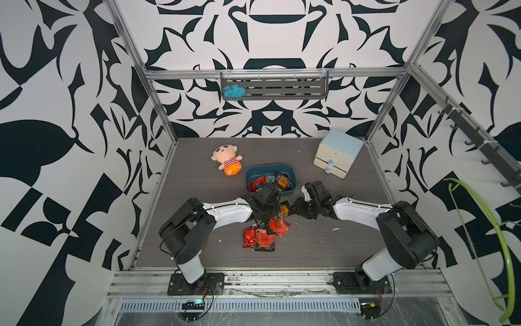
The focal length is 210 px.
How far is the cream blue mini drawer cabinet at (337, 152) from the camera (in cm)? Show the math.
Endpoints: (327, 170), (347, 133)
Real size ≈ 20.6 cm
Apparent size = √((347 - 327)² + (170 - 133)²) = 42 px
Depth = focal length · real size / apparent size = 210 · 20.6 / 42 = 103.0 cm
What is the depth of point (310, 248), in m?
0.842
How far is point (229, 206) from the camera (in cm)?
57.5
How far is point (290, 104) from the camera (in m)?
1.103
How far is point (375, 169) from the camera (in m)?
1.093
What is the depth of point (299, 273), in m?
0.785
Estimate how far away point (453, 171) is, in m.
0.728
